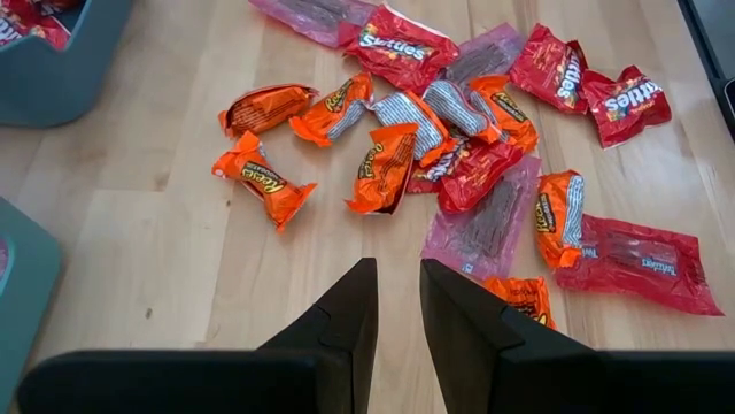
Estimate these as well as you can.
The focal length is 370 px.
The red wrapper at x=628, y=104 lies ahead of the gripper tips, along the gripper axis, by 22.3 cm.
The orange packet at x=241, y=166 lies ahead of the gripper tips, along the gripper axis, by 14.8 cm.
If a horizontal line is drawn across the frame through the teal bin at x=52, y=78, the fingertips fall below it.
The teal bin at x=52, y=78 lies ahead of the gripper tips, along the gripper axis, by 15.1 cm.
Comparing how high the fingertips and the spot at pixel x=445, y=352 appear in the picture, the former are higher.
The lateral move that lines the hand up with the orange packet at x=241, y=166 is 9.7 cm left.
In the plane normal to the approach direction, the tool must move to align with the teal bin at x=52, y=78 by 21.3 cm left and 5.4 cm up.
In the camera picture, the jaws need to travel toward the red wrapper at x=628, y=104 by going up.
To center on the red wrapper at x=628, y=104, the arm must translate right.
